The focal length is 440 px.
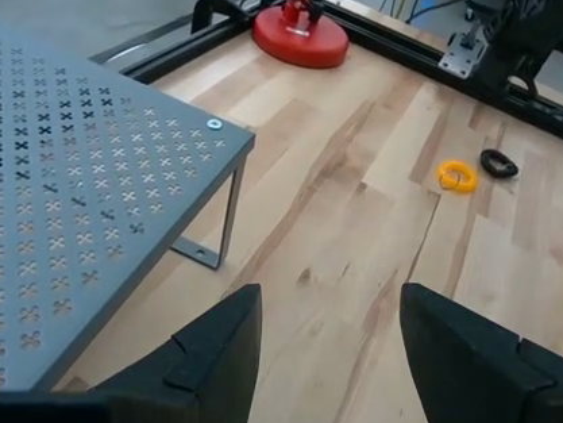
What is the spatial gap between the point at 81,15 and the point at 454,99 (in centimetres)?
224.9

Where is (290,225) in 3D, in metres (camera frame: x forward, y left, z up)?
(0.413, -0.009, -0.013)

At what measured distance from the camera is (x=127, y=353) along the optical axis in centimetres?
29.7

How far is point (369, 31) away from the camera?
0.734m

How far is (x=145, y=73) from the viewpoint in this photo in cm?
50.8

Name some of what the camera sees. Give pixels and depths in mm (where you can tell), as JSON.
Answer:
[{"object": "yellow coil ring", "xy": [457, 177]}, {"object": "grey perforated shelf", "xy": [10, 206], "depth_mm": 197}, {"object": "black ring", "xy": [497, 162]}]

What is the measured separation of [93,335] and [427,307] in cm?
13.5

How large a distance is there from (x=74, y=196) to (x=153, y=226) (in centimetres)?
4.0

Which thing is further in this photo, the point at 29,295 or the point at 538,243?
the point at 538,243

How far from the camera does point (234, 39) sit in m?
0.647

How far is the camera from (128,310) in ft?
1.048

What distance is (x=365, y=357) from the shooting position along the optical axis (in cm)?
33.2

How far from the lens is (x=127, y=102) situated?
0.265 meters

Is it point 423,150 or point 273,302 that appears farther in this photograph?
point 423,150

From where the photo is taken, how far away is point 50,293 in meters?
0.172

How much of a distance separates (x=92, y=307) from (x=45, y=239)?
4.1 centimetres

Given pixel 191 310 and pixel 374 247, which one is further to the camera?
pixel 374 247

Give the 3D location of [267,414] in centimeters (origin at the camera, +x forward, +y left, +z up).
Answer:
(28.7, 0.9, -13.5)
